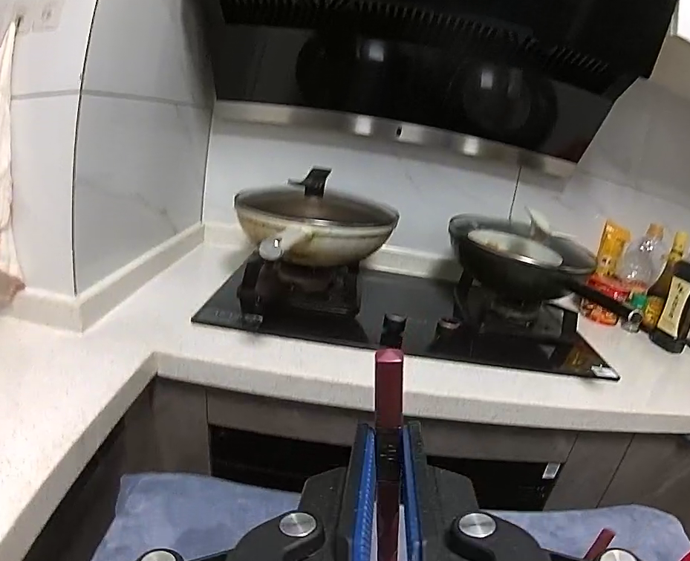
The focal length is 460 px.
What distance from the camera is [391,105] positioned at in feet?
3.178

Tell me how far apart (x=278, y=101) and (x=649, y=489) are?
3.782 feet

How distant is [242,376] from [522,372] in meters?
0.447

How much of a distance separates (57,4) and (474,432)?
2.980 ft

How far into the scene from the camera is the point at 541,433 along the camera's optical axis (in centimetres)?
64.2

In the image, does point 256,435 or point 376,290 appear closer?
point 256,435

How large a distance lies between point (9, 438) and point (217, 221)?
860 millimetres

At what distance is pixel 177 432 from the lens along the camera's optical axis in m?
0.673

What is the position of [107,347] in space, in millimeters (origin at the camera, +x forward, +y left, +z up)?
(595, 347, -90)

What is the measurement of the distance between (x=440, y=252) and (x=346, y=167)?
1.061 ft

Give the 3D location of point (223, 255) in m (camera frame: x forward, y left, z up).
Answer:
(1.083, 0.296, 0.064)

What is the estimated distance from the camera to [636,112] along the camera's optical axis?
3.312ft

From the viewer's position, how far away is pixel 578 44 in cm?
68.6

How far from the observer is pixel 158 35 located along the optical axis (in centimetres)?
69.1

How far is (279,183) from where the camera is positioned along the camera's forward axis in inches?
44.61

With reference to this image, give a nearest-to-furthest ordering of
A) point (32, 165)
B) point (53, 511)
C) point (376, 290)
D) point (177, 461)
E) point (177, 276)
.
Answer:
point (53, 511), point (32, 165), point (177, 461), point (177, 276), point (376, 290)

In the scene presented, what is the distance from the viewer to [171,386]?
642mm

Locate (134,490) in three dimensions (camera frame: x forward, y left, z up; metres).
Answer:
(0.429, 0.238, -0.225)

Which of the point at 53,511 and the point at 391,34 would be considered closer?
the point at 53,511

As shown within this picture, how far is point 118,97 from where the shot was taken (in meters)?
0.628

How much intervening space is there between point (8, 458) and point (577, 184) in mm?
1285

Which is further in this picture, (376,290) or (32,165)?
(376,290)

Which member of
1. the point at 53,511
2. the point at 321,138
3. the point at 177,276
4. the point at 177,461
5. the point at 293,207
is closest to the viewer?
the point at 53,511
